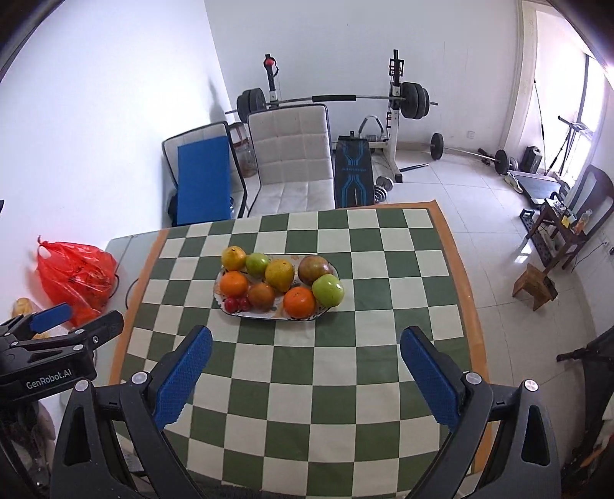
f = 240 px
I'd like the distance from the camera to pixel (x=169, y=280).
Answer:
Somewhere near 0.566 m.
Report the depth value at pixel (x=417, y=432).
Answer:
About 0.303 m.
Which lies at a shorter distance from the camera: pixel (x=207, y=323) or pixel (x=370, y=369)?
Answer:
Pixel (x=370, y=369) is nearer.
